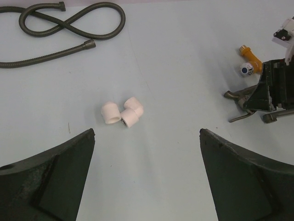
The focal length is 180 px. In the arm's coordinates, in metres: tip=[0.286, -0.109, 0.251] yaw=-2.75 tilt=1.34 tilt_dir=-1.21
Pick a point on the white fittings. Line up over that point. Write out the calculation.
White fittings: pixel (121, 113)
Where the gripper would land: (135, 172)
Gap right in the picture ≈ -0.032 m
Gap up in the picture ≈ 0.112 m
Picture right, in the arm's axes = (cos(yaw), sin(yaw)) = (cos(-2.75), sin(-2.75)) = (-0.924, -0.382)
Picture up, in the arm's axes = (-sin(yaw), cos(yaw)) = (0.382, -0.924)
Move = gap right × picture right + gap up × picture up = -0.032 × (-0.924, -0.382) + 0.112 × (0.382, -0.924) = (0.072, -0.091) m
Goal = tip + move = (0.286, -0.109) + (0.072, -0.091) = (0.358, -0.200) m
Length of the move = √(0.072² + (-0.091)²) = 0.116 m
Lined up before the move (within 0.02 m)? 0.116 ≥ 0.02, so no
